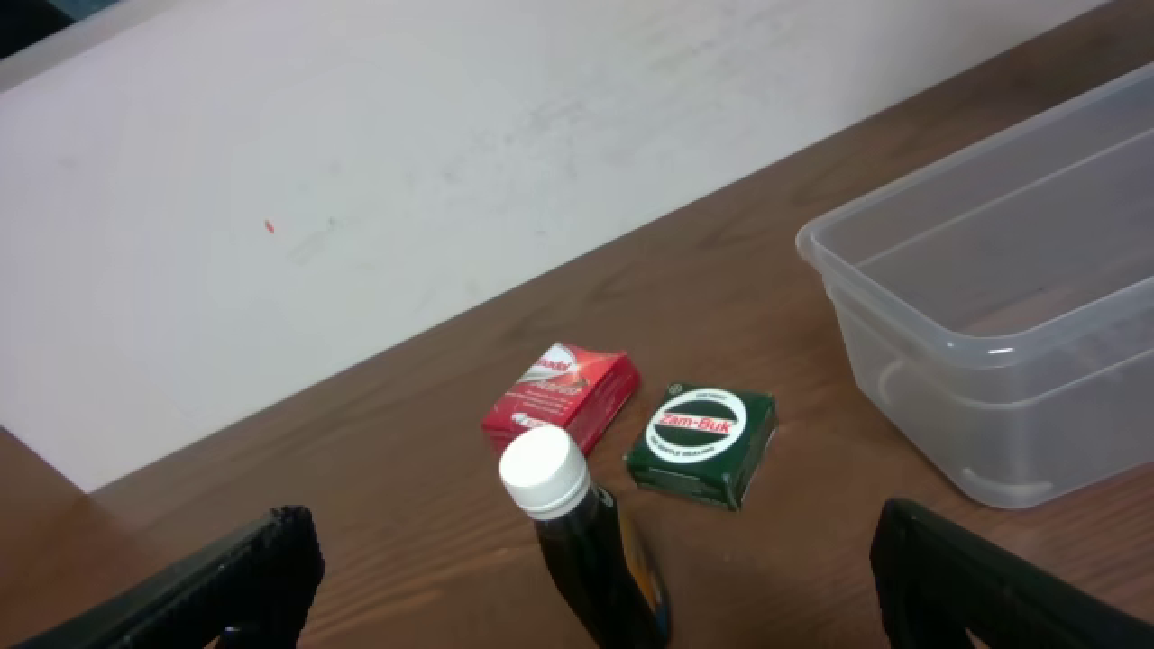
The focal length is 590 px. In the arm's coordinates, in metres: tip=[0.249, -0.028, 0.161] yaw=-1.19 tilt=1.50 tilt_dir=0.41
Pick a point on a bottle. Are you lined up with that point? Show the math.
Bottle: pixel (606, 579)
Spot straight below the gripper: below the picture
Error right in the picture ~ -0.035 m
Error up in the picture ~ 0.079 m
Picture right, in the arm's axes = (cos(yaw), sin(yaw)) = (cos(-1.19), sin(-1.19)) = (0.372, -0.928)
Picture up, in the arm's axes = (-sin(yaw), cos(yaw)) = (0.928, 0.372)
Move = error right * picture right + error up * picture up = -0.035 * (0.372, -0.928) + 0.079 * (0.928, 0.372) = (0.060, 0.062) m
Goal = tip + move = (0.249, -0.028) + (0.060, 0.062) = (0.309, 0.034) m
Length of the move = sqrt(0.060**2 + 0.062**2) = 0.086 m
Lined up (within 0.02 m)? 0.086 >= 0.02, so no
